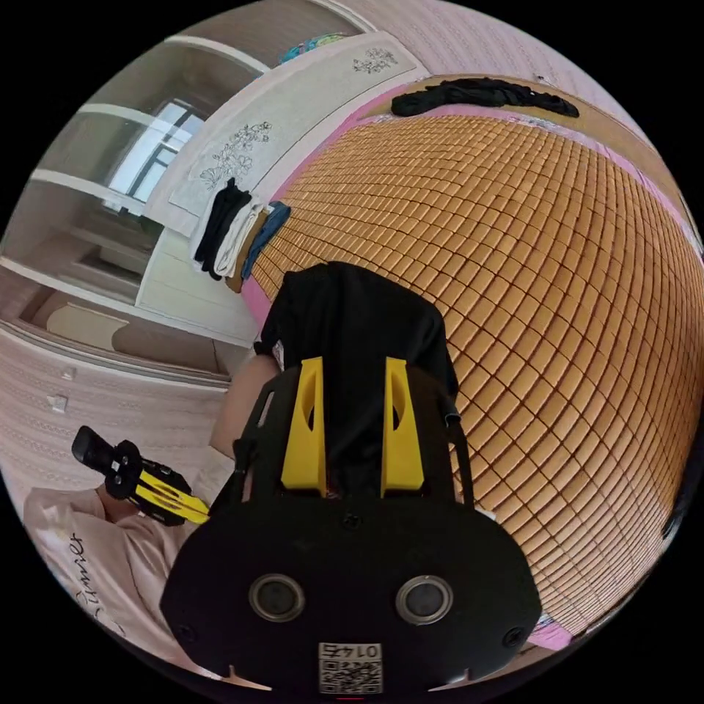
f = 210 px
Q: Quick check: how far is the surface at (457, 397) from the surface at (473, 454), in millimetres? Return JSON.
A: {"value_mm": 72}
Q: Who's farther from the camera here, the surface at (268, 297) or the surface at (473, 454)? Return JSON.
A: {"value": "surface at (268, 297)"}
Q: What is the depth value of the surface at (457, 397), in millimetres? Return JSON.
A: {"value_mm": 229}
